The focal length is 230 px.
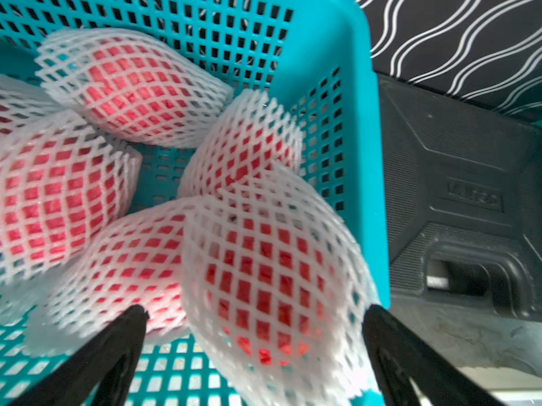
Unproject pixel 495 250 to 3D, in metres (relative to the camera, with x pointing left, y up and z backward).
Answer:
(-0.192, -0.038, -0.211)

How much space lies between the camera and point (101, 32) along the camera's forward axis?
136mm

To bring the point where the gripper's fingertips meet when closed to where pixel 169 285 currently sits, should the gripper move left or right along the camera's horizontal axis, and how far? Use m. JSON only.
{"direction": "left", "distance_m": 0.051}

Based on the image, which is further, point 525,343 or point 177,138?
point 525,343

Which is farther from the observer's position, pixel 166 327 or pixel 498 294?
pixel 498 294

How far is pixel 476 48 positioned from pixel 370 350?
0.936ft

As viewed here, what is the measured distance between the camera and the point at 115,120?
14.9 centimetres

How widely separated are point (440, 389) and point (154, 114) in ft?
0.620

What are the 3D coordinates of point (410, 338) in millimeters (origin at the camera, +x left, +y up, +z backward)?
(-47, -43, -83)

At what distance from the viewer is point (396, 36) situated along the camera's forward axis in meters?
0.216

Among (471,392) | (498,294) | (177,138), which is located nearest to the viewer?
(471,392)

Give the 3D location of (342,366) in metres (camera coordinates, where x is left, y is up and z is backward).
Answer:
(-0.030, -0.065, -0.102)

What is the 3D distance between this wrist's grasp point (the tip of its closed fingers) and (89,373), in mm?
57

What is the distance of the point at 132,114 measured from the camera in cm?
15.1

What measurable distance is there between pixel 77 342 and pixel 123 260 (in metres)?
0.047

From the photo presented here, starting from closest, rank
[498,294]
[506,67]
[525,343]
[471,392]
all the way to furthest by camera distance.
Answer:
1. [471,392]
2. [498,294]
3. [506,67]
4. [525,343]

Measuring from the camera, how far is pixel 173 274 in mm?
127

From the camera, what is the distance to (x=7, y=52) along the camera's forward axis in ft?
0.543

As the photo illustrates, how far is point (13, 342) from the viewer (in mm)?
129

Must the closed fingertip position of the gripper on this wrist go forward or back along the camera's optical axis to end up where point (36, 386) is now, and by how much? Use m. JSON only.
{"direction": "back", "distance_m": 0.044}

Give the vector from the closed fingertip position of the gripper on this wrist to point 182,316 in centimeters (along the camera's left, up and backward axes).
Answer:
(4.6, -1.6, -3.5)

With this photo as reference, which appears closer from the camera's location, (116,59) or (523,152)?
(116,59)

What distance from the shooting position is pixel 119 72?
13.8 centimetres

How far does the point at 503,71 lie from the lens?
0.255 metres

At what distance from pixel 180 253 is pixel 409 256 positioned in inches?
6.88

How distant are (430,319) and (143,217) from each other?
29.4cm

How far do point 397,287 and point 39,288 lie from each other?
9.65 inches
